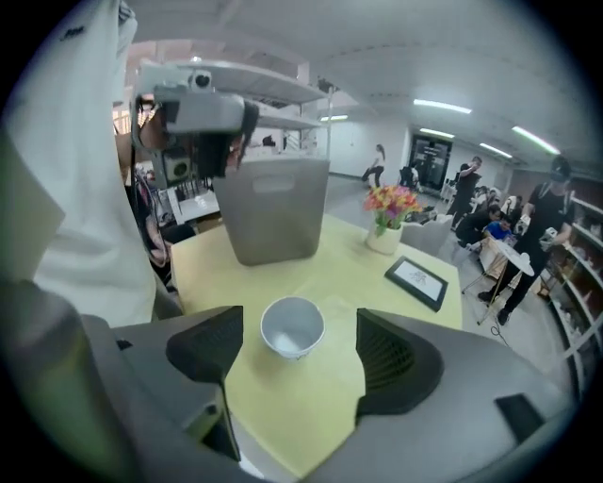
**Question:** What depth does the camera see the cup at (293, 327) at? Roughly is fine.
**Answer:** 212mm

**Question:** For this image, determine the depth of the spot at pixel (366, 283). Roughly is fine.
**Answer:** 313mm

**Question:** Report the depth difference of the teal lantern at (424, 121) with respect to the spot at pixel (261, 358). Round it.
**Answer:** teal lantern not visible

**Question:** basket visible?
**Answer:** yes

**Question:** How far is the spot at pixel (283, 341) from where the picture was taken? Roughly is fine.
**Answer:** 205mm

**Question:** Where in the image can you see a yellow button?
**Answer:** can't see any yellow button

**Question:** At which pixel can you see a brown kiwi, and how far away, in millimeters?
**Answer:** not in this picture

